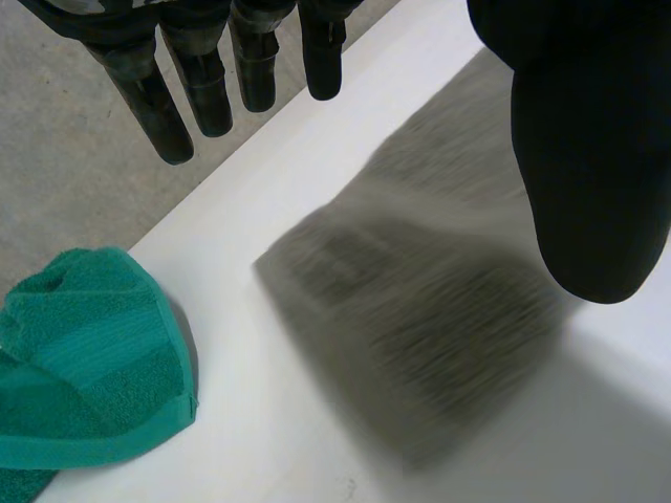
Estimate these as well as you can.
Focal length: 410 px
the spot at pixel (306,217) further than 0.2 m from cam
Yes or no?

yes

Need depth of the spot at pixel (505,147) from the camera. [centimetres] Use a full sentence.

Along the camera's viewing axis, the spot at pixel (505,147) is 23.5 cm out.

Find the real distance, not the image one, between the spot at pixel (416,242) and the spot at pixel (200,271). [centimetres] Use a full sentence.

The actual distance between the spot at pixel (416,242) and the spot at pixel (200,271) is close to 22.9 cm.

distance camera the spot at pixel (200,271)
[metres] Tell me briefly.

The spot at pixel (200,271) sits 0.377 m from the camera.

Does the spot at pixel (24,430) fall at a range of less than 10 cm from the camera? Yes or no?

no

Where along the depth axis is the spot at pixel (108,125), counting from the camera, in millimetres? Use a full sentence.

From where the picture was taken, the spot at pixel (108,125) is about 567 mm away.

